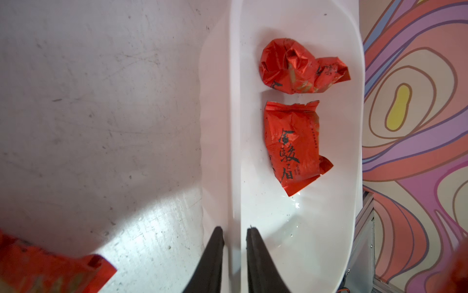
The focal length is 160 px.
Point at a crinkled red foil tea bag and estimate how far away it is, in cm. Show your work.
Position in the image: (293, 72)
Edge pixels: (261, 55), (333, 83)
Apparent size = √((333 − 261)² + (83 − 55)²) = 77 px
True size ≈ 7.3 cm
Distance = focal length × true size / apparent size = 160 × 7.3 / 77 = 15.2 cm
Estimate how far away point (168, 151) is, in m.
0.12
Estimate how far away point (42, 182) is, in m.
0.09
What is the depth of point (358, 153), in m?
0.19
